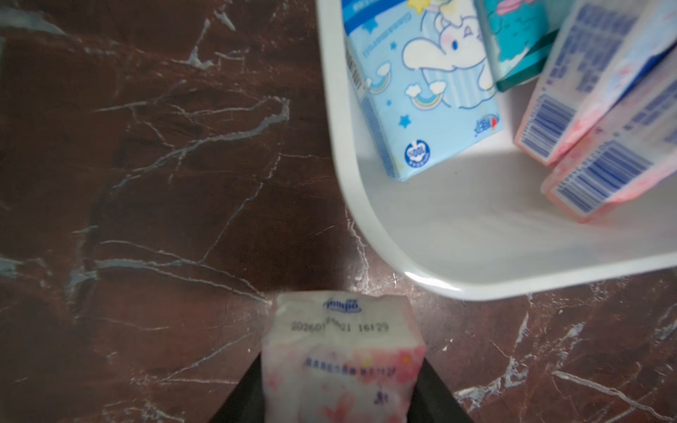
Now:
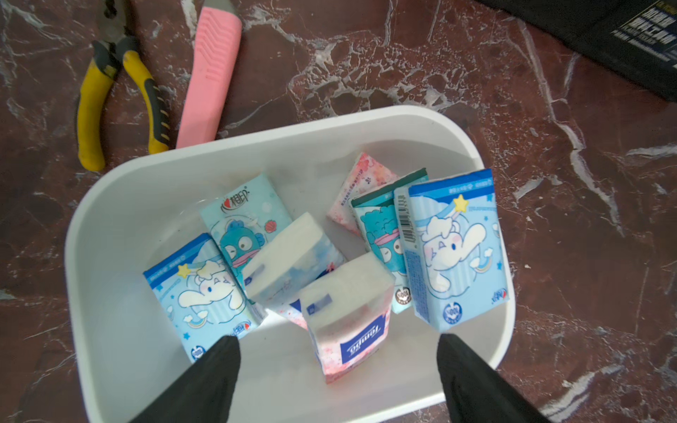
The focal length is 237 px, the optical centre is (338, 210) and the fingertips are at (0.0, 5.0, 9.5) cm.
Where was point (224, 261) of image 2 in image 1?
[476, 2]
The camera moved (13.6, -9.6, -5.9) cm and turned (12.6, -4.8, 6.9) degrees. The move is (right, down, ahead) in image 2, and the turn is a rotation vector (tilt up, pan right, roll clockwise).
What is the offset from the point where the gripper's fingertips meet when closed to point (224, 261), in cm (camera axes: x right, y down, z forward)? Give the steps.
Same point in image 1: (476, 2)
Lens distortion: small
With the camera's turn undone = (476, 2) rotated by (-12.6, 4.8, -6.9) degrees = (459, 60)
Shift in x = 459 - 224 = 235 px
Pixels from centre = 459 - 338 = 121 px
Depth = (focal length * move right - pixels from centre * move ahead) / shift = (237 * 13.6 - 121 * (-5.9)) / 235 = (3223.2 - (-713.9)) / 235 = 3937.1 / 235 = 16.8 cm
Right of the camera: about -8.0 cm
Down from the camera: about 3.3 cm
From the fingertips = (right, down, depth) - fingertips = (-8.0, 3.3, 16.8) - (0.0, 5.0, 9.5) = (-8.0, -1.7, 7.3) cm
Is that point where the fingertips would close? no
